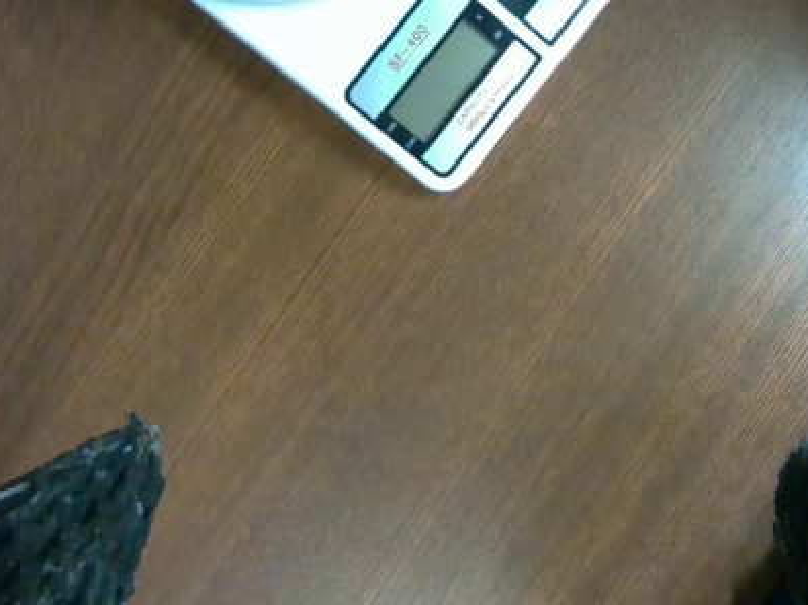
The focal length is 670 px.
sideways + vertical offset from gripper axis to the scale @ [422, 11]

left by 0.02 metres; up by 0.04 metres

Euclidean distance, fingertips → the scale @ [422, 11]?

0.22 metres

